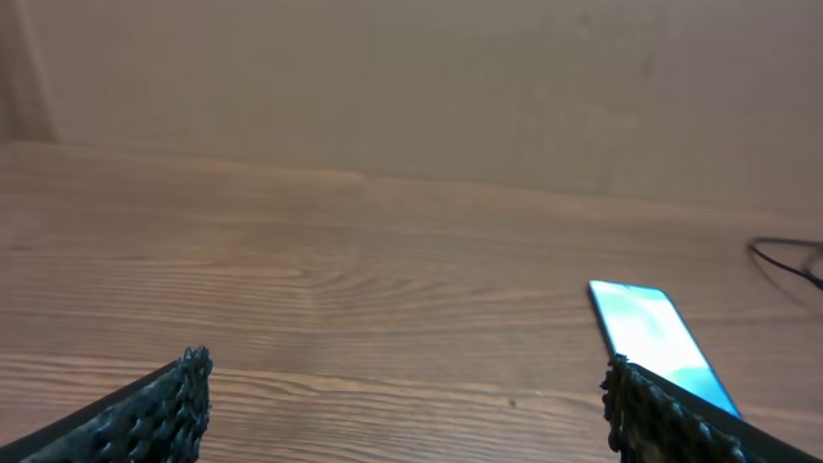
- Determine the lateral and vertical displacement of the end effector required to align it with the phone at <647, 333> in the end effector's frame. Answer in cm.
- right by 20.3 centimeters / down by 16.5 centimeters
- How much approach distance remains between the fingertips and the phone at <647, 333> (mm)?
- approximately 214 millimeters
